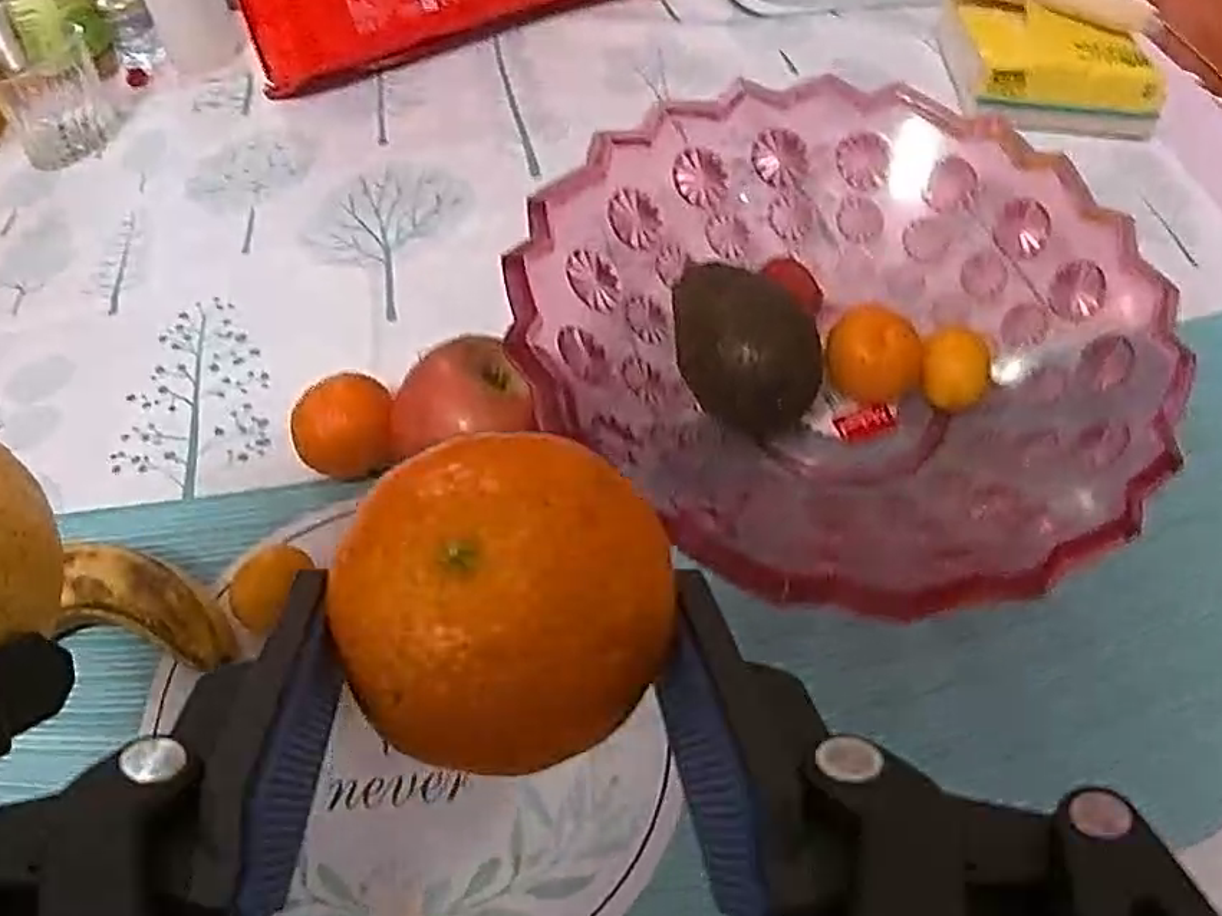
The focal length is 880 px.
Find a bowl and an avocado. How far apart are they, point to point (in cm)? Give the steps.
Bowl: pixel (1041, 510), depth ~ 26.1 cm
Avocado: pixel (748, 351), depth ~ 31.8 cm
Difference in the image plane ~ 11.2 cm
Depth difference = 31.8 - 26.1 = 5.7 cm
Distance = sqrt(difference in the image plane**2 + depth difference**2) = sqrt(11.2**2 + 5.7**2) = 12.6 cm
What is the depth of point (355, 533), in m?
0.109
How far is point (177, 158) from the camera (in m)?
0.563
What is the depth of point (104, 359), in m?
0.441
